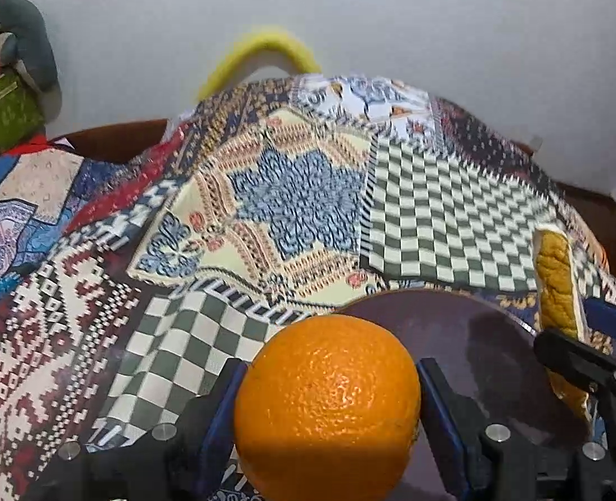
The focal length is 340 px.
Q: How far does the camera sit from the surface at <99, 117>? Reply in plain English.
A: Measured from the camera, the surface at <99, 117> is 117.4 cm away.
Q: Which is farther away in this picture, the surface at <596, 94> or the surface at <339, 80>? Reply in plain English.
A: Of the surface at <596, 94> and the surface at <339, 80>, the camera is farther from the surface at <596, 94>.
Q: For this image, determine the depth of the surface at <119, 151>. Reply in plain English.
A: The image puts the surface at <119, 151> at a depth of 65.2 cm.
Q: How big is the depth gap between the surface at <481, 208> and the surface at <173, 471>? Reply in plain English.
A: The additional distance from the camera to the surface at <481, 208>, beyond the surface at <173, 471>, is 26.9 cm.
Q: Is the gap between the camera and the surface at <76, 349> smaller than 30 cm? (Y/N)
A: Y
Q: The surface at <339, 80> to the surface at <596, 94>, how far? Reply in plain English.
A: The distance of the surface at <339, 80> from the surface at <596, 94> is about 160.8 cm.
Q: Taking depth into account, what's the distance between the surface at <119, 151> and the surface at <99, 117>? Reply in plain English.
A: A straight line from the surface at <119, 151> to the surface at <99, 117> would be 78.4 cm long.
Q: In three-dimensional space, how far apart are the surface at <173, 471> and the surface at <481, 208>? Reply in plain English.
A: A straight line from the surface at <173, 471> to the surface at <481, 208> would be 35.6 cm long.
